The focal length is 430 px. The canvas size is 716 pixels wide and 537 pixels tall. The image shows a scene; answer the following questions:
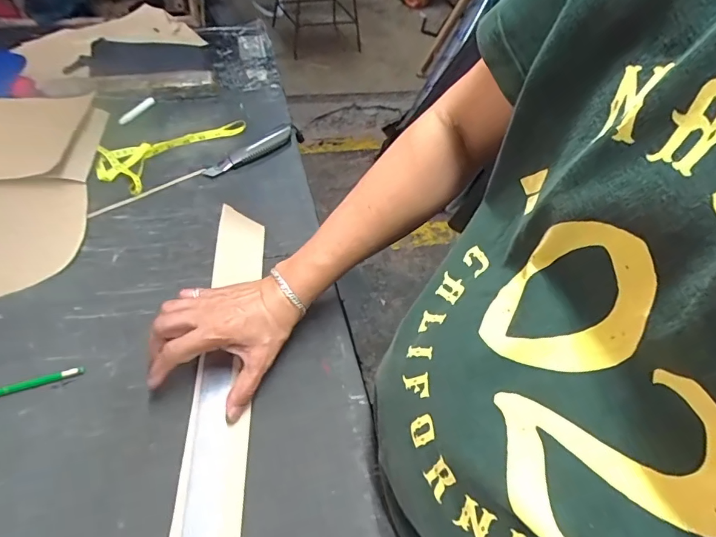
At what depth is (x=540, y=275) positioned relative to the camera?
246 mm

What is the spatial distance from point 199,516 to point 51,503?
128mm

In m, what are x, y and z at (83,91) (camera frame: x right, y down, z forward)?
(-0.478, -0.309, 0.752)

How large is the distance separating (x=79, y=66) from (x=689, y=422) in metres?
1.047

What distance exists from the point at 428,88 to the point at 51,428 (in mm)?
1982

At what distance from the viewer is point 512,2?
279 mm

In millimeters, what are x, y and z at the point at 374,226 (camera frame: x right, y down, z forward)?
(16, -42, 434)

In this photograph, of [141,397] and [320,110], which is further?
[320,110]

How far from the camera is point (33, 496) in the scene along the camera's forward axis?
0.377 metres

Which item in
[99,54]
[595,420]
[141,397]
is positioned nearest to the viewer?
[595,420]

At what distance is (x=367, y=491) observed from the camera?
40.1 cm

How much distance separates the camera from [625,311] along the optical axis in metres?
0.199

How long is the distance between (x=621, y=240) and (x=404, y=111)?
2191mm

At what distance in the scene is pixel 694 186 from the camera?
16.0 cm

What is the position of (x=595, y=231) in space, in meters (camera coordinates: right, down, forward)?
(0.112, -0.018, 0.203)

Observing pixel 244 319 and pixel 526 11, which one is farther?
pixel 244 319

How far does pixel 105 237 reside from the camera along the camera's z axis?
57.0 cm

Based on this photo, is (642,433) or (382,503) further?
(382,503)

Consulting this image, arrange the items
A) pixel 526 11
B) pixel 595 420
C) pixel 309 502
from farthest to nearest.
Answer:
pixel 309 502 > pixel 526 11 > pixel 595 420

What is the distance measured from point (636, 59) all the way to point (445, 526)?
0.278 meters

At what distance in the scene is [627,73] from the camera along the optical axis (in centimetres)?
19.5

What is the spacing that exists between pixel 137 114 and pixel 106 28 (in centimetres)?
46.2

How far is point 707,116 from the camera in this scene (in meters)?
0.161
